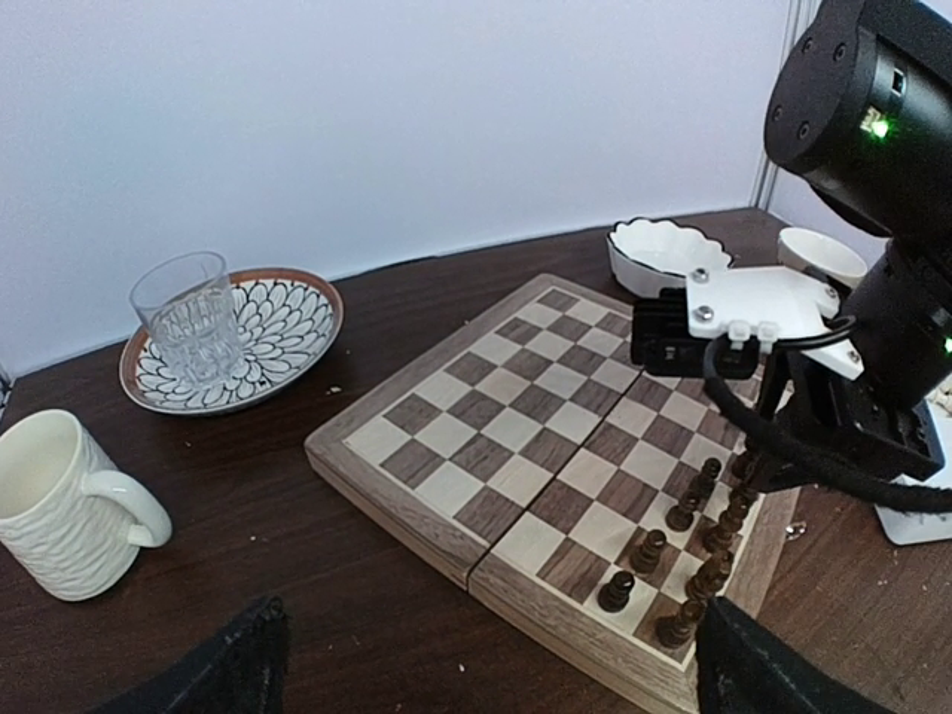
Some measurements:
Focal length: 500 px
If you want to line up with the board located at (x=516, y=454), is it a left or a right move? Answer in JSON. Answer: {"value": "right"}
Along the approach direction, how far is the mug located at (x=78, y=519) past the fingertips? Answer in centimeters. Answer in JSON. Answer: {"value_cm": 9.1}
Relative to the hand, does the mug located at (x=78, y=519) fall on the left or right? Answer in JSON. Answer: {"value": "left"}
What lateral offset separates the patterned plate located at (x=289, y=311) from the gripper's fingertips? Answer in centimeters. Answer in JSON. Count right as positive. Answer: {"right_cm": -19.6}
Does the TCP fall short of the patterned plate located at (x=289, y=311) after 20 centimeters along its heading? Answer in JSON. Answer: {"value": true}
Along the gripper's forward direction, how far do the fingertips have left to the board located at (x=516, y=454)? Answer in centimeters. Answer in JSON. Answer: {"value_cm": 19.7}
